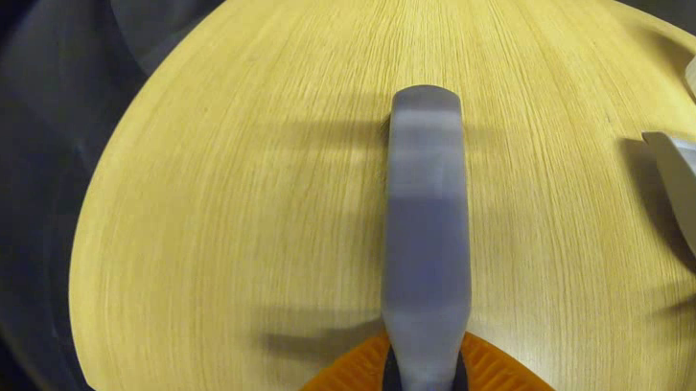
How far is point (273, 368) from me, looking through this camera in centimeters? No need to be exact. Its depth is about 16 centimeters.
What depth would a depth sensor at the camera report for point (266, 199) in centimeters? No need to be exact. Roughly 21 centimeters from the viewpoint.
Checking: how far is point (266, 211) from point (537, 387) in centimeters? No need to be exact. Close to 19 centimeters.
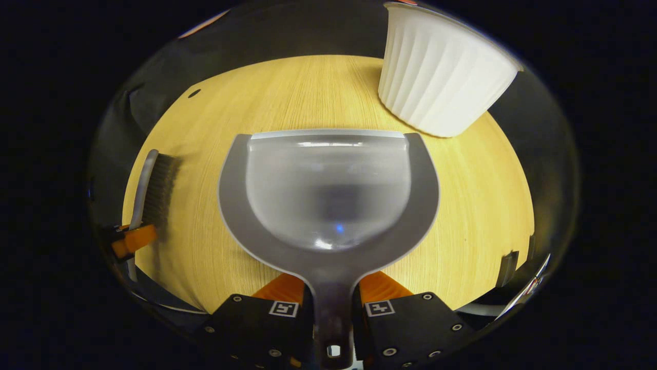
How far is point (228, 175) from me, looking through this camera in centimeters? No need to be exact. Its depth is about 14 centimeters.
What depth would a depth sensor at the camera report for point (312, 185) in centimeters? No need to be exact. Roughly 16 centimeters from the viewpoint.
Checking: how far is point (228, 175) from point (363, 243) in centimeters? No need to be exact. Close to 14 centimeters.
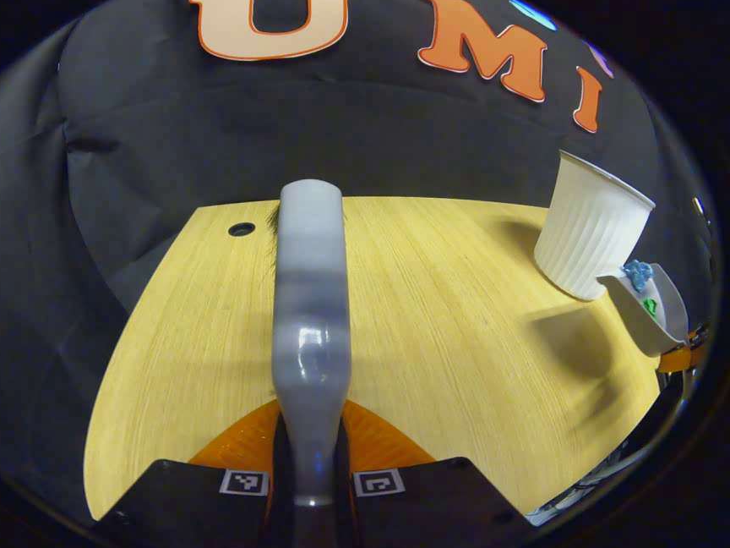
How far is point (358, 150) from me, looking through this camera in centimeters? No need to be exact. Its depth is about 60 centimeters.
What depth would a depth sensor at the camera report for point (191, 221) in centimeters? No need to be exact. Roughly 55 centimeters from the viewpoint.
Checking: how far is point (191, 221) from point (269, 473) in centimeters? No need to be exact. Close to 67 centimeters.
